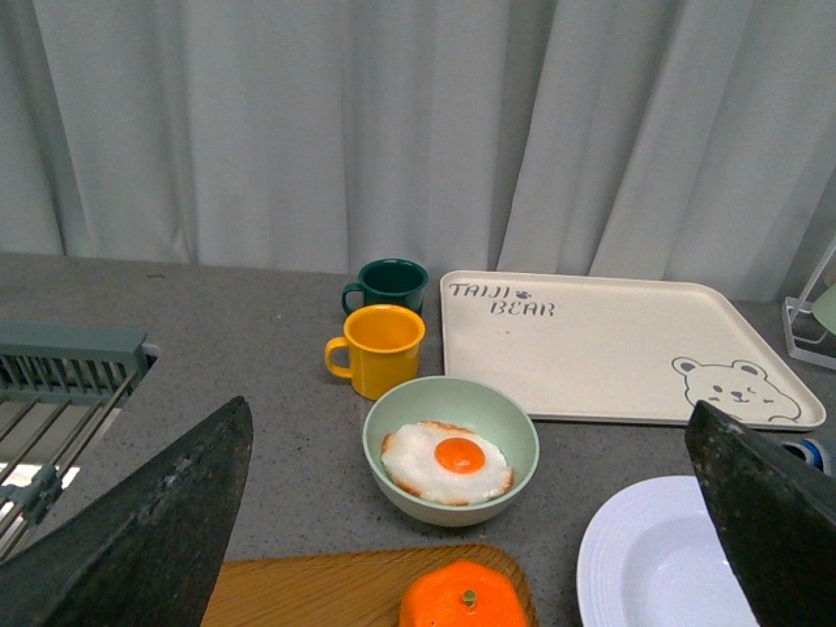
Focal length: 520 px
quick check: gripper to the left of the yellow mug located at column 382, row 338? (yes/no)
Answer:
no
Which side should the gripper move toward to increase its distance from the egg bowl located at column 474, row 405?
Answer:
left
